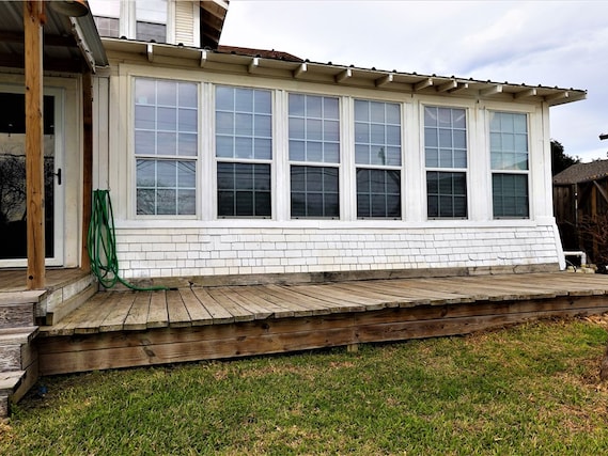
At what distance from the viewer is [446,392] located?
243 centimetres

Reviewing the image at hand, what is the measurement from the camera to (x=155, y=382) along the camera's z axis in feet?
8.28

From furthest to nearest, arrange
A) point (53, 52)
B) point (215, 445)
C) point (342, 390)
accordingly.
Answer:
point (53, 52)
point (342, 390)
point (215, 445)

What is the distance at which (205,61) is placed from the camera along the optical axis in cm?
448

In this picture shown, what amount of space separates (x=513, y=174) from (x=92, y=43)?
18.4 feet

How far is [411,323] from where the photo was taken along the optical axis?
3413mm

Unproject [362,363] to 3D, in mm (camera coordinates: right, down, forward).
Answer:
(444, 1024, 2938)

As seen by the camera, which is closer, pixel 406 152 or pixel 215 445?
pixel 215 445

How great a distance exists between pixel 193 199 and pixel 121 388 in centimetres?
253

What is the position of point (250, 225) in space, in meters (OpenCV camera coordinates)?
(-0.65, -0.03, 4.72)

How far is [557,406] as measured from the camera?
7.43 feet

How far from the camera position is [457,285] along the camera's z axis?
4.42 metres

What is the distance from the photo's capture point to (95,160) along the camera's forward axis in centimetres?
429

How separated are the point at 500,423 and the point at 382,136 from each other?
3.98 m

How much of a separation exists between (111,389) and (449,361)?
2.37 metres

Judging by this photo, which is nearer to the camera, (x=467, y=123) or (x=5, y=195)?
(x=5, y=195)

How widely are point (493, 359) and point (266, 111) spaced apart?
3639 mm

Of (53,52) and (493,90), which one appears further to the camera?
(493,90)

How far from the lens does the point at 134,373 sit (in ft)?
8.78

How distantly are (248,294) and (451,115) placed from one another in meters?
3.88

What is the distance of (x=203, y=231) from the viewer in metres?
4.54

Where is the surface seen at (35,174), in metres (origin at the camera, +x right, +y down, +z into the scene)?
(-1.70, -0.34, 2.48)

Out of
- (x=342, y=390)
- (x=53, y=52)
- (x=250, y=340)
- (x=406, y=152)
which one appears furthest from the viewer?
(x=406, y=152)
